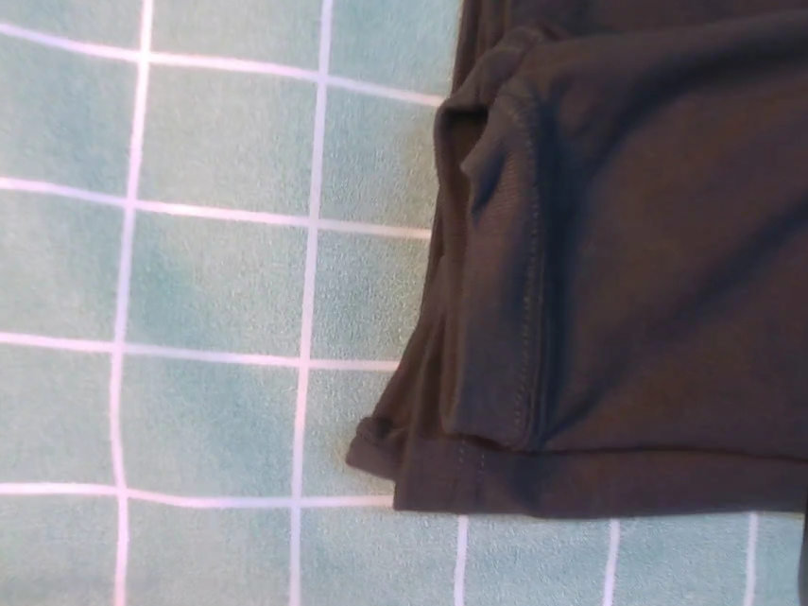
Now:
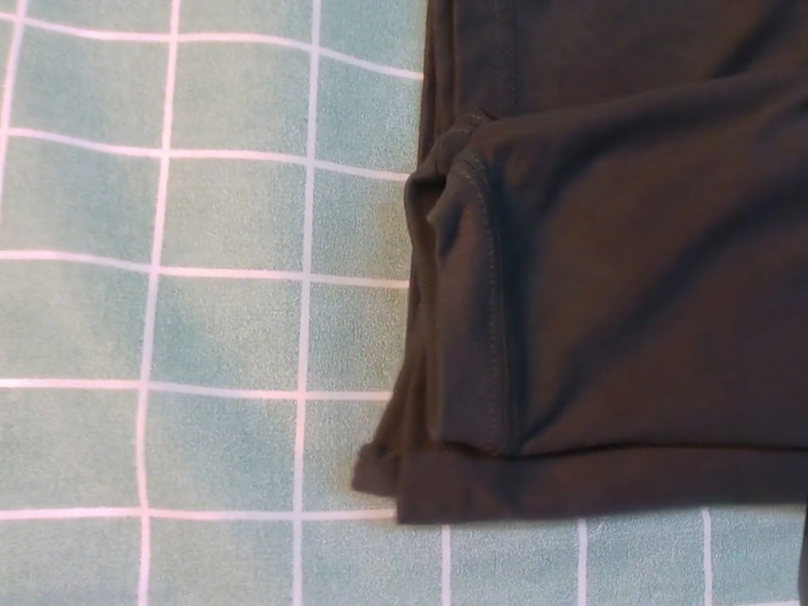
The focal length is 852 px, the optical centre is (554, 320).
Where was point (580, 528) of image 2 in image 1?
[613, 524]
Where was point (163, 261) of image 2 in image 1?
[140, 194]
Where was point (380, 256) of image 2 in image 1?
[402, 199]
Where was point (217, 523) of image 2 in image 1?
[204, 506]
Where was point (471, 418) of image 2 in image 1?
[500, 412]
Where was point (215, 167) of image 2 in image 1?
[206, 79]
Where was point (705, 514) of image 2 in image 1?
[752, 515]
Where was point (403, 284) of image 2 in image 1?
[426, 233]
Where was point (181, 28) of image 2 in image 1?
out of view
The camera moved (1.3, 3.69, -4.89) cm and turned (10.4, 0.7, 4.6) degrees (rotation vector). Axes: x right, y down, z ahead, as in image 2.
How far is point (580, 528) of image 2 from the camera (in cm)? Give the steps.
Match in image 1: (613, 524)
Lens distortion: small
With the camera's turn undone = (613, 524) rotated by (-10.4, -0.7, -4.6) degrees = (630, 691)
Parallax in y = 691 − 528 = 163 px
Pixels from centre = 691 − 320 = 371 px
Depth = (focal length × move down − pixels from centre × move ahead) ÷ parallax = (852 × 3.69 − 371 × (-4.89)) ÷ 163 = (3143.88 − (-1814.19)) ÷ 163 = 4958.07 ÷ 163 = 30.4 cm
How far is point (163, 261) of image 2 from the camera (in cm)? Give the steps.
Match in image 1: (140, 194)
Lens distortion: small
With the camera's turn undone = (140, 194) rotated by (-10.4, -0.7, -4.6) degrees = (127, 383)
Parallax in y = 383 − 261 = 122 px
Pixels from centre = 383 − 320 = 63 px
Depth = (focal length × move down − pixels from centre × move ahead) ÷ parallax = (852 × 3.69 − 63 × (-4.89)) ÷ 122 = (3143.88 − (-308.07)) ÷ 122 = 3451.95 ÷ 122 = 28.3 cm
